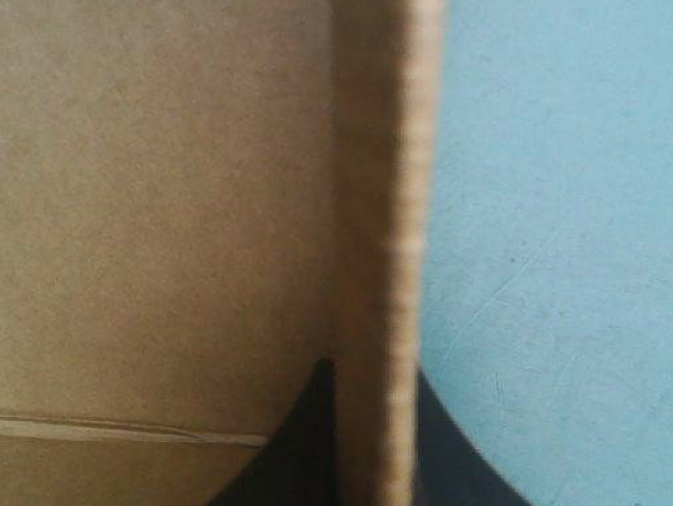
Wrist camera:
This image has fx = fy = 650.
Question: From this vantage point, how far off is the point at (238, 81)?
Answer: 15.8 cm

Question: Estimate, in the real 3D scene, the distance from the point at (238, 81) to the point at (89, 146).
Answer: 4.0 cm

Question: Which has the larger distance to the camera, the point at (483, 195) or the point at (305, 154)?
Answer: The point at (483, 195)

Question: what is distance of the point at (282, 352) to the camera
Answer: 17.8 cm

Question: 71 cm: is the point at (511, 296) farther than that from the camera?
Answer: Nope

Question: Roughly how far is the point at (483, 195) from the point at (215, 120) in the actual scene?
Answer: 16.7 cm

Question: How much distance separates the camera from the point at (215, 120)?
Answer: 16.1 cm

